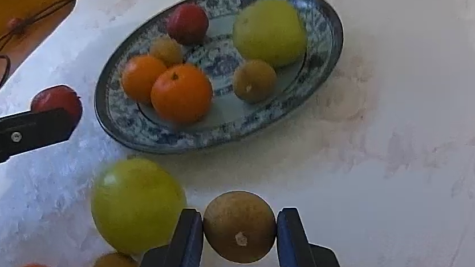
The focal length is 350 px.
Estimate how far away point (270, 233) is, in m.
0.11
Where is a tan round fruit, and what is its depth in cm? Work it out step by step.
Position in the image: (239, 223)
Edge pixels: (239, 191), (239, 262)
Apparent size = 262 - 191 = 71 px
Actual size ~ 2.4 cm
Distance from the camera = focal length * actual size / apparent size = 350 * 2.4 / 71 = 11.8 cm
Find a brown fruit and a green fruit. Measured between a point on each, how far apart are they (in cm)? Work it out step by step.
Brown fruit: pixel (255, 76), depth ~ 19.6 cm
Green fruit: pixel (267, 32), depth ~ 19.5 cm
Difference across the image ~ 2.7 cm
Depth difference = 19.6 - 19.5 = 0.1 cm
Straight-line distance = sqrt(difference across the image**2 + depth difference**2) = sqrt(2.7**2 + 0.1**2) = 2.7 cm
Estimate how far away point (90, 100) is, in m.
0.27
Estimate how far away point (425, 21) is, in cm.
22.0
